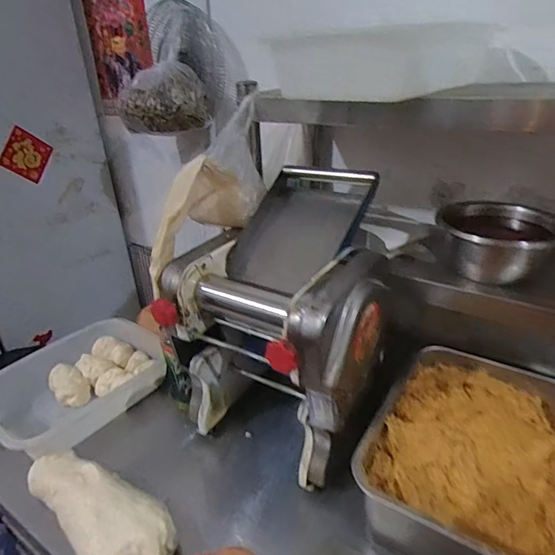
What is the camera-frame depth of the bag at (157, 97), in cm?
101.4
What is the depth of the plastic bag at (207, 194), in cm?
72.0
